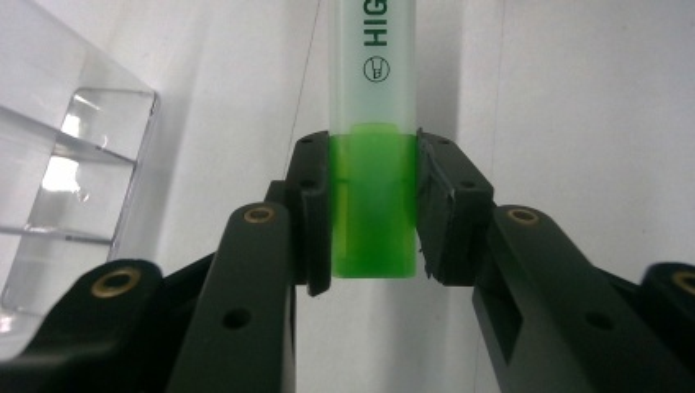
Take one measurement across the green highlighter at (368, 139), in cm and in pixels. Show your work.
Physical size ≈ 2.2 cm
Opposite edges: (331, 139), (415, 139)
Size in the image = 415 - 331 = 84 px
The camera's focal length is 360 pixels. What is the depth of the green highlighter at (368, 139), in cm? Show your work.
Depth = focal length × physical size / size in the image = 360 × 2.2 / 84 = 9.4 cm
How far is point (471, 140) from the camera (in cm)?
15.5
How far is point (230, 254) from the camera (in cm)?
6.6
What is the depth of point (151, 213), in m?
0.177
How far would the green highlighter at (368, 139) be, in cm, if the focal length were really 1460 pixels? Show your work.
Depth = focal length × physical size / size in the image = 1460 × 2.2 / 84 = 38.2 cm
